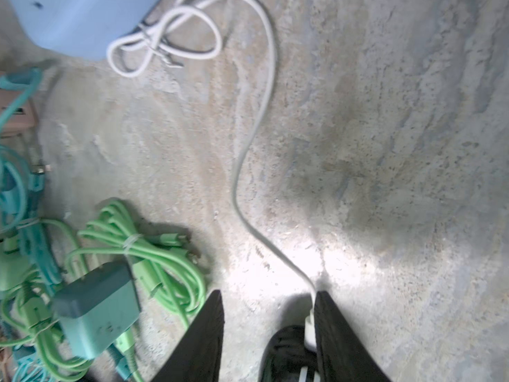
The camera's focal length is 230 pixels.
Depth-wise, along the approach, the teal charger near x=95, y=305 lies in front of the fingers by 4.4cm.
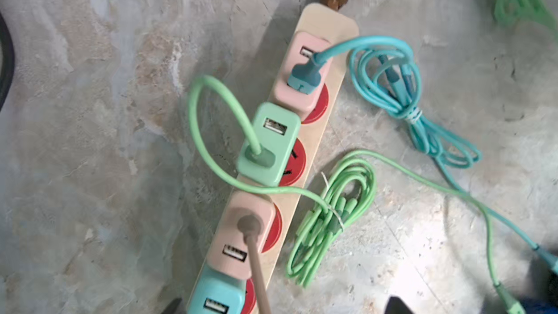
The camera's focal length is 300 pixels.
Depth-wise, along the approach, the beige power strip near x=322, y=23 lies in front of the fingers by 17.2cm.
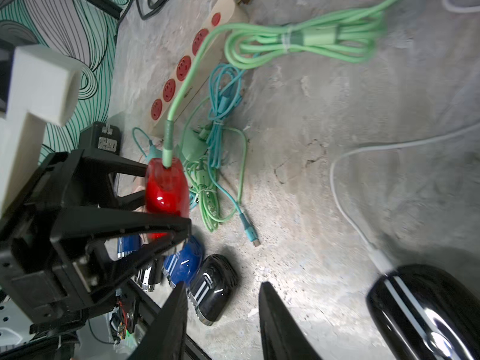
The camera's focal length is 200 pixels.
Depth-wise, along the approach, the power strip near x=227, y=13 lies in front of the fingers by 26.4cm.
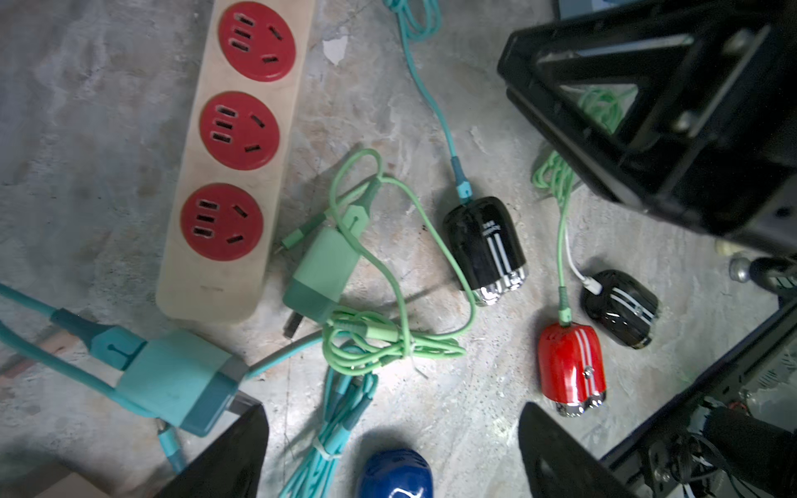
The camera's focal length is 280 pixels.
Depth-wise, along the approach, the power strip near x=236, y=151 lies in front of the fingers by 9.1cm.
